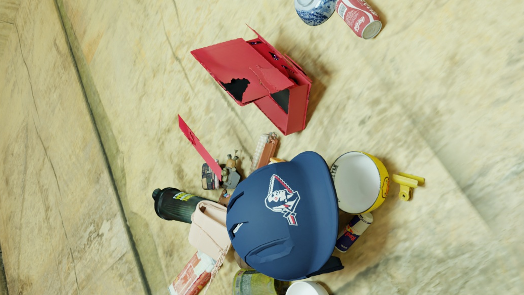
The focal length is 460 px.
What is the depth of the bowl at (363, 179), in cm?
87.4
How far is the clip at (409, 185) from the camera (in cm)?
83.2
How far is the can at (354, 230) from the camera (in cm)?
90.6
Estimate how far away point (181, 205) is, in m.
1.229
